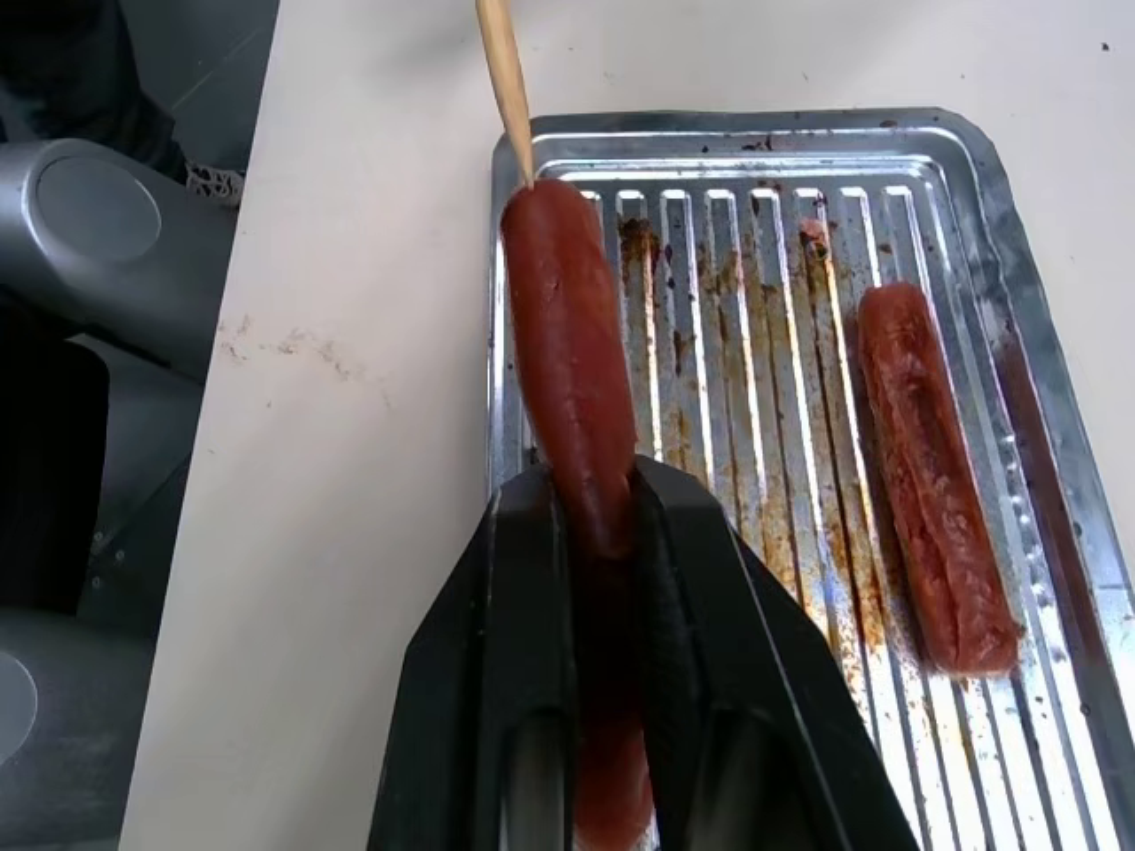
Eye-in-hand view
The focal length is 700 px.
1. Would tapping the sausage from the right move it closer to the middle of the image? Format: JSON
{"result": "yes"}
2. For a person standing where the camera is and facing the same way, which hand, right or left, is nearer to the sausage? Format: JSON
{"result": "right"}
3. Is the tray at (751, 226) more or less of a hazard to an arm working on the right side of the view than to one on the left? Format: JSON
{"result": "more"}
